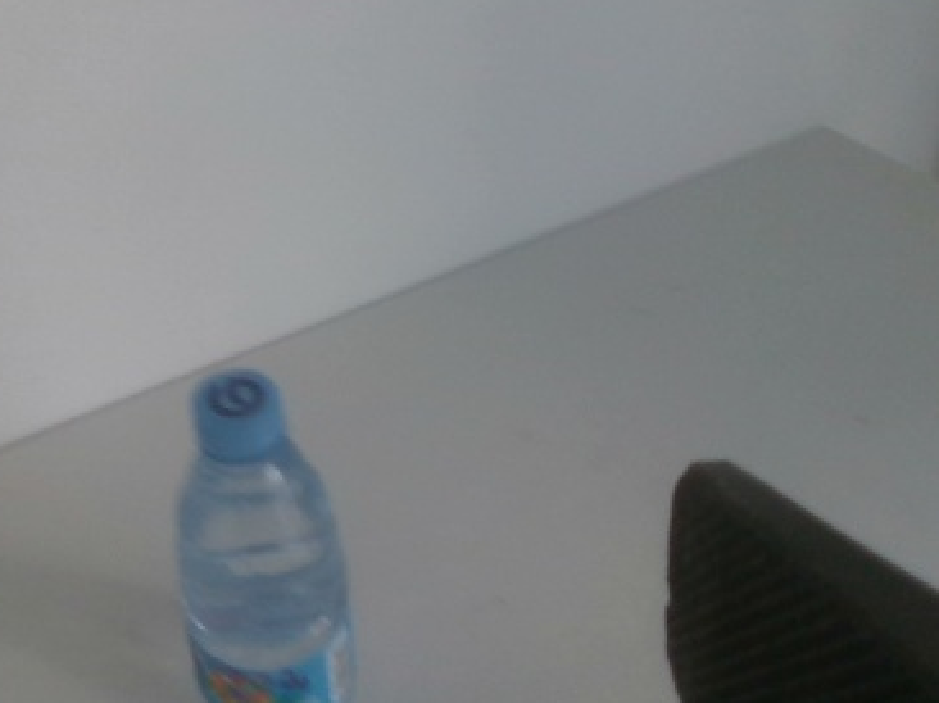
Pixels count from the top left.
Q1. the bottle seen at column 268, row 570 less than 30 inches from the end effector fingertips
A1. yes

